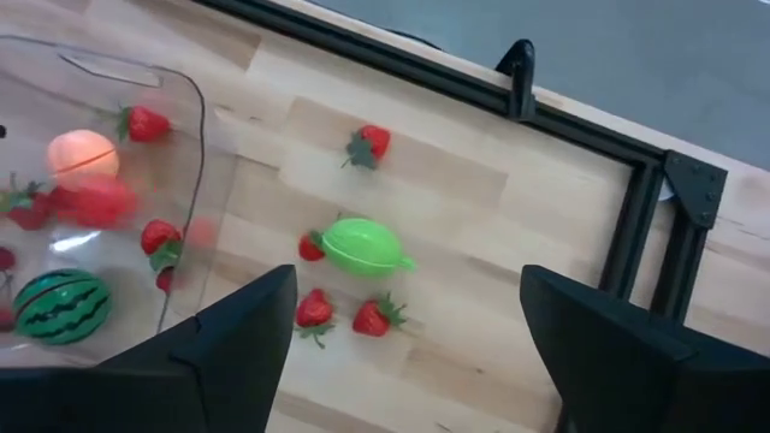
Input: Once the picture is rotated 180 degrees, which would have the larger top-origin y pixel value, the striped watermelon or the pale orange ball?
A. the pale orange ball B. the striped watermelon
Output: A
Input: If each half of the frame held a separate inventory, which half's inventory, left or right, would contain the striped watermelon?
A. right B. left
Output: B
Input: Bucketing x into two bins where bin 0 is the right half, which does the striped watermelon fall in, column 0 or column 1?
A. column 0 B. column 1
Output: B
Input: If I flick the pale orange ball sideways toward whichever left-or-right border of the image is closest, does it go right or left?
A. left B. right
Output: A
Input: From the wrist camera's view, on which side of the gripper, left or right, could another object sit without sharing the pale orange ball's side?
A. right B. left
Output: A
